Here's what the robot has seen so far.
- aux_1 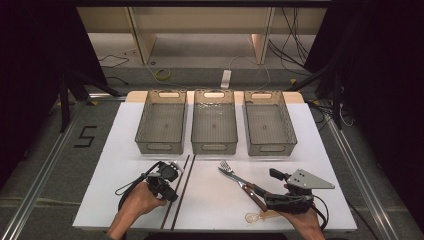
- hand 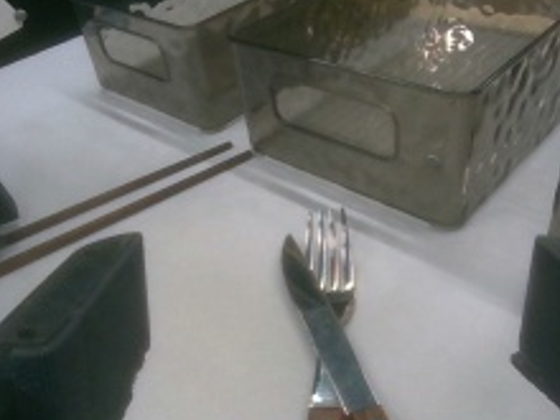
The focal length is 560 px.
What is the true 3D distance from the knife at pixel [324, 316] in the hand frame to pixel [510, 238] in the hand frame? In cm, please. 10.7
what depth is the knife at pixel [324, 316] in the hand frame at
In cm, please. 23.6
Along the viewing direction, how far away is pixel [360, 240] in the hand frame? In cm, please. 28.6
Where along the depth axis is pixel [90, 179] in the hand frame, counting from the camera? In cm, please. 36.4
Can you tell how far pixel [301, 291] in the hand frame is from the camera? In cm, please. 25.1
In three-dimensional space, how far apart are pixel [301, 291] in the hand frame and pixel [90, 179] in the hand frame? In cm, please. 18.4
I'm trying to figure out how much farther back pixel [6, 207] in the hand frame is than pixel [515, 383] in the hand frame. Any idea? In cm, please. 11.5
